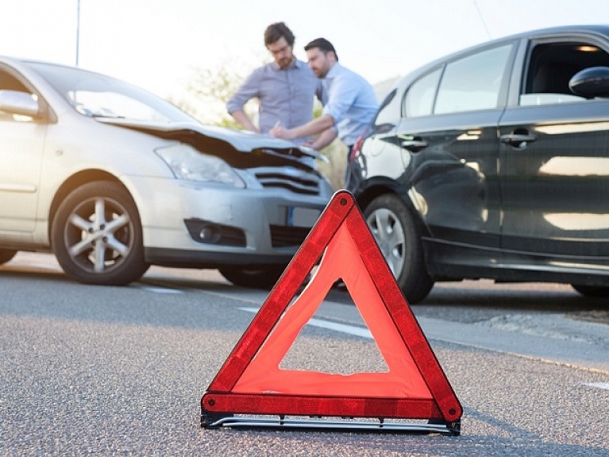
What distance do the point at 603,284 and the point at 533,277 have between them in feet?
1.60

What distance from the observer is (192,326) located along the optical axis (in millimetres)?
6184

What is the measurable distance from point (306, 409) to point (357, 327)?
287cm

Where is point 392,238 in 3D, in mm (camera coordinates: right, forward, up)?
(574, 7785, -62)

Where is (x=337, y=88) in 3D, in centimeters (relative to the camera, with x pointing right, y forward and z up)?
(27, 964, 113)

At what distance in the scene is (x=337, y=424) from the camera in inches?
138

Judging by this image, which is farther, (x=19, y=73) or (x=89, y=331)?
(x=19, y=73)

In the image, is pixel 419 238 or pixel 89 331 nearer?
pixel 89 331

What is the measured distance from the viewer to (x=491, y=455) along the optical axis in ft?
10.8

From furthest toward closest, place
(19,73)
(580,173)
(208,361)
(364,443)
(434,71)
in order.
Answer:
(19,73) → (434,71) → (580,173) → (208,361) → (364,443)

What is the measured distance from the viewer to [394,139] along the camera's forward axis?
25.8 ft

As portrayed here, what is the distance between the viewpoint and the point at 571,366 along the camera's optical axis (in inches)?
201

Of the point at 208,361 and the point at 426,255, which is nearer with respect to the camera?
the point at 208,361

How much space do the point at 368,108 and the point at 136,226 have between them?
92.5 inches

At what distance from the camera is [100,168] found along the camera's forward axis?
341 inches

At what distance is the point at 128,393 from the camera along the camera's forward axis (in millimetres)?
4090

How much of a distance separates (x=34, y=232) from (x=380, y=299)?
5.77 meters

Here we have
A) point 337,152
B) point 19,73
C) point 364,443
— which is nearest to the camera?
point 364,443

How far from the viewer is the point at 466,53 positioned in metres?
7.65

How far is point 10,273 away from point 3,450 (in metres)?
6.66

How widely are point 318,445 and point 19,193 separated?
6071mm

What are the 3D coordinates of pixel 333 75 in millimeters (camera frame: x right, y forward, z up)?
(233, 9766, 1251)

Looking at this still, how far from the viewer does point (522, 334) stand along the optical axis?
6484 mm
